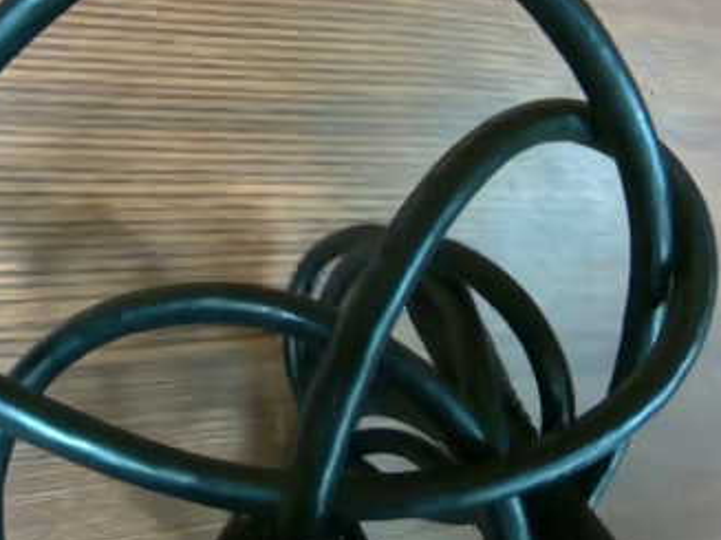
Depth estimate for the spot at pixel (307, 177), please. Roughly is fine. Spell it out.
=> One hundred sixty-nine millimetres.
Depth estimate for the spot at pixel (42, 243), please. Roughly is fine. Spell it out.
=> One hundred forty-seven millimetres.
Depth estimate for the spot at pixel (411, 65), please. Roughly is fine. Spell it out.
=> One hundred seventy-five millimetres.
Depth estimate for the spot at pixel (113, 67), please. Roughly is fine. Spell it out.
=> One hundred forty-six millimetres.
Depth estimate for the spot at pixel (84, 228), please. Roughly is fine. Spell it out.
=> One hundred fifty millimetres.
